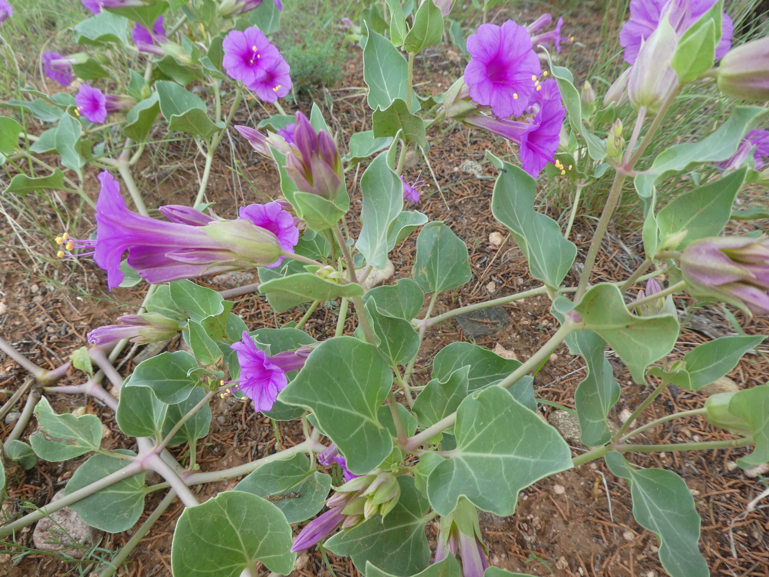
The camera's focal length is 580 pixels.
The depth of the flower bud @ <654, 70> is 8.3 in.
To grasp the flower bud @ <654, 70>, the gripper must open about 0.7 in.
At its longest, the flower cluster @ <180, 240> measures roughly 3.3 in.
To fit around the gray rock @ <65, 532>, the fingers should spread 1.3 in.
The breadth of the flower with ruffled edge @ <502, 68> is about 1.4 in.
The green leaf @ <495, 454> is roughly 1.8 in across.
